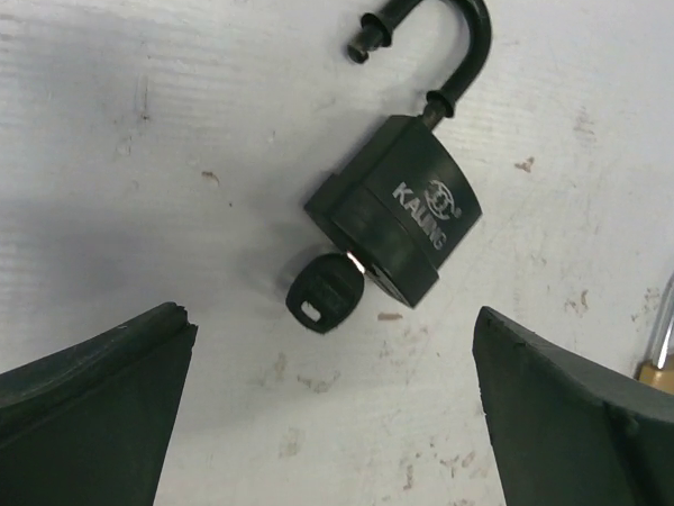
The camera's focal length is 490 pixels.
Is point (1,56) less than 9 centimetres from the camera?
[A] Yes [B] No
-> [B]
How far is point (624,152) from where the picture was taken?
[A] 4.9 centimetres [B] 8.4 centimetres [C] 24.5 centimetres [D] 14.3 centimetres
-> [C]
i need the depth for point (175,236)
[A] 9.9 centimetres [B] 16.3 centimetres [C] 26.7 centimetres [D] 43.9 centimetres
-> [B]
